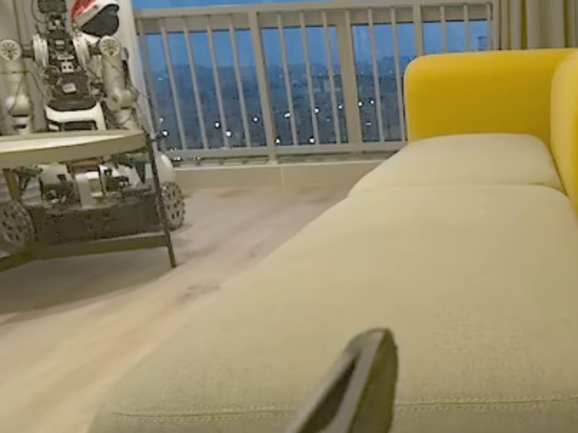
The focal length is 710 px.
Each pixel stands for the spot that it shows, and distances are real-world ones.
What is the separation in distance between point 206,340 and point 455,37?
2.841m

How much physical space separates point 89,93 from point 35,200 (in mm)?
439

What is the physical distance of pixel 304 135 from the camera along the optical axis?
3.696 meters

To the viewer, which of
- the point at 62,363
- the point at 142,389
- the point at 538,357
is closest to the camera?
the point at 538,357

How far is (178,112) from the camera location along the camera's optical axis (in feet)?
12.759

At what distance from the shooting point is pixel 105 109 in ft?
9.504

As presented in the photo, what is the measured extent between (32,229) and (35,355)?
1049 mm

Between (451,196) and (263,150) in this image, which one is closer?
(451,196)

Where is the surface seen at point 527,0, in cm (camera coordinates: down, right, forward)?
(-97.0, 102.6, 303.8)

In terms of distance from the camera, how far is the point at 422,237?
1.109 metres

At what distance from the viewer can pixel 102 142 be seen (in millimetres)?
2210

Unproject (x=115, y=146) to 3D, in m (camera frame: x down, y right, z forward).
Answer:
(-0.196, -0.465, 2.262)

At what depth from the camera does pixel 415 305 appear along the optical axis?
82.4 centimetres

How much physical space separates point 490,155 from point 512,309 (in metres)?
1.177

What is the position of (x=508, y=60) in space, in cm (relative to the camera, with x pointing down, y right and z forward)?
(-54.5, 73.8, 238.6)

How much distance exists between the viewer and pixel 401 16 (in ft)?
11.194

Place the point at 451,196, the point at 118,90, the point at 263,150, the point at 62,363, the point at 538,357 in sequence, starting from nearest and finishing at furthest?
the point at 538,357, the point at 451,196, the point at 62,363, the point at 118,90, the point at 263,150

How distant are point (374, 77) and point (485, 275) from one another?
2740mm

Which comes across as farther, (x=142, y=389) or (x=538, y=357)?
(x=142, y=389)

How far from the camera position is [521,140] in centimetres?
212.7

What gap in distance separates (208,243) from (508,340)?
80.76 inches

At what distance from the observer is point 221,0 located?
369.1 cm
